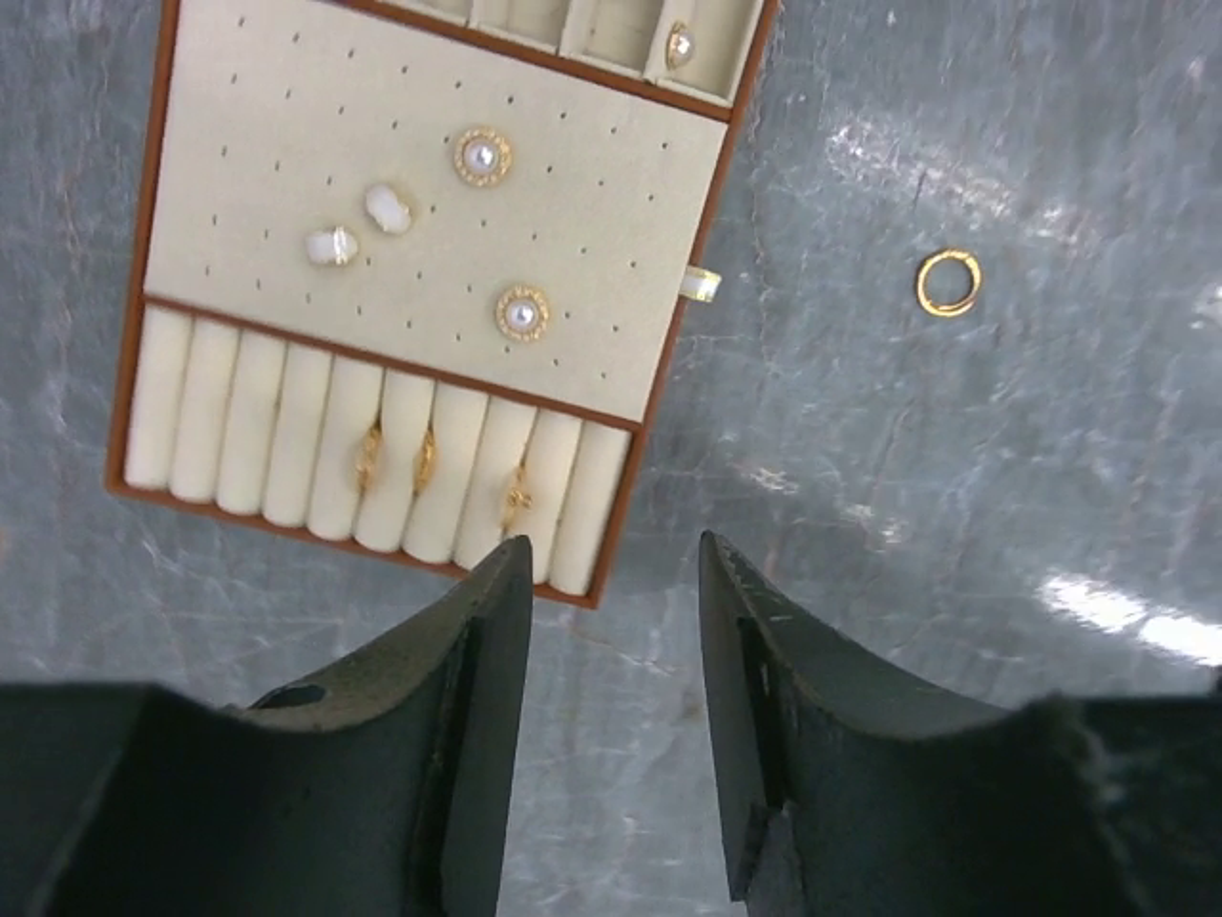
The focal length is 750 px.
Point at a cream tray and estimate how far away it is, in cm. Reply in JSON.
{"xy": [426, 218], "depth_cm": 20.9}
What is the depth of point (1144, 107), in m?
0.231
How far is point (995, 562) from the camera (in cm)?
26.8
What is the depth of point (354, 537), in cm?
23.5
